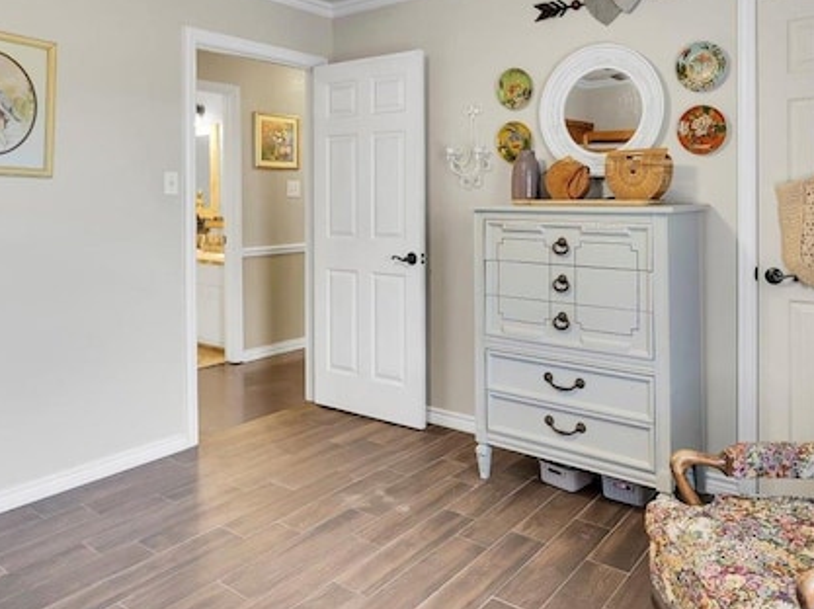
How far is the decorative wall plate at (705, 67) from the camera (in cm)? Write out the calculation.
Edge pixels: (674, 67), (729, 67)
Real span ≈ 23.1 cm
Span in pixels = 729 − 674 = 55 px
Focal length ≈ 700 px
Distance = focal length × real span / span in pixels = 700 × 23.1 / 55 = 294.0 cm
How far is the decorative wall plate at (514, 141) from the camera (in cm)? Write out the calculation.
Edge pixels: (512, 120), (512, 162)
Real span ≈ 21.0 cm
Span in pixels = 162 − 120 = 42 px
Distance = focal length × real span / span in pixels = 700 × 21.0 / 42 = 350.0 cm
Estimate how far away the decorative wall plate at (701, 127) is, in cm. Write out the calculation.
Edge pixels: (675, 130), (728, 130)
Real span ≈ 22.1 cm
Span in pixels = 728 − 675 = 53 px
Distance = focal length × real span / span in pixels = 700 × 22.1 / 53 = 291.9 cm
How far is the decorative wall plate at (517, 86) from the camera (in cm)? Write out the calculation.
Edge pixels: (514, 67), (514, 110)
Real span ≈ 22.1 cm
Span in pixels = 110 − 67 = 43 px
Distance = focal length × real span / span in pixels = 700 × 22.1 / 43 = 359.8 cm
